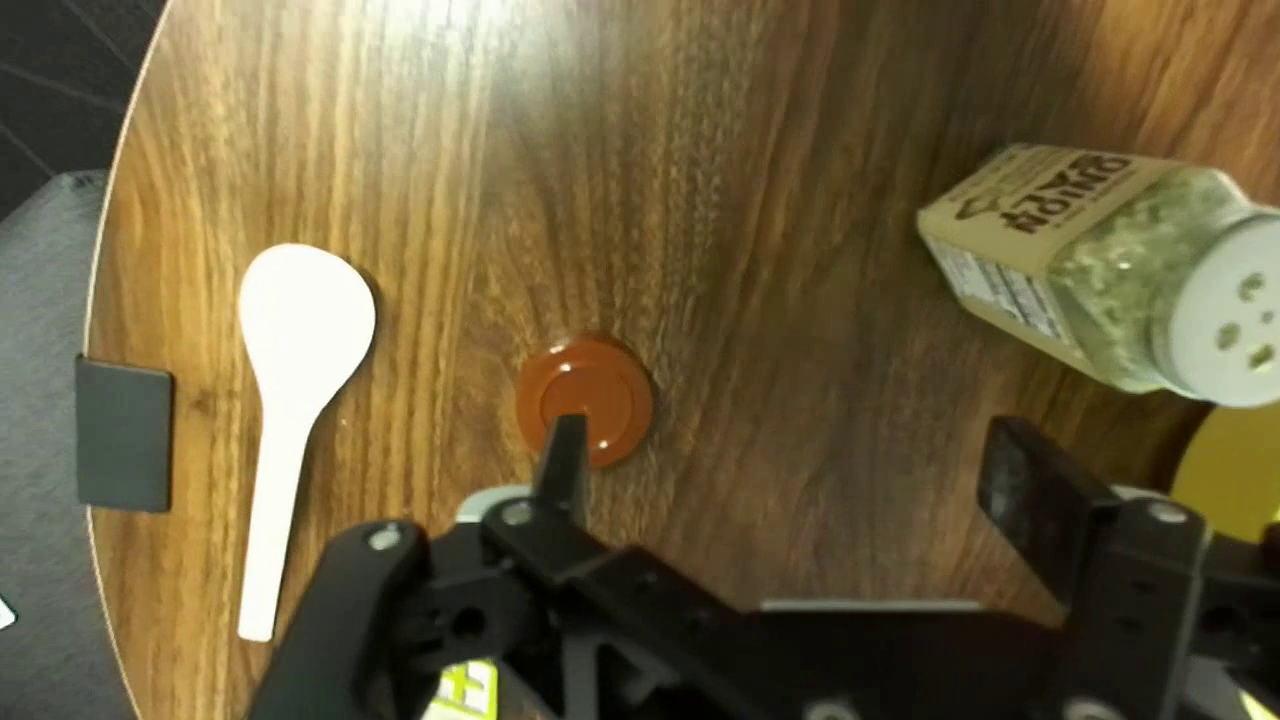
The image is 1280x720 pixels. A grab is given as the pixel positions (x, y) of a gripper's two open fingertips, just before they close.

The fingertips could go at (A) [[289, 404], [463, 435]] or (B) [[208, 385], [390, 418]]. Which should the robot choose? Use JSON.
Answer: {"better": "B", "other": "finger_hits_object"}

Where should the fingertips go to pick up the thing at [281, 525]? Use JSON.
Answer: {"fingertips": [[231, 427], [357, 440]]}

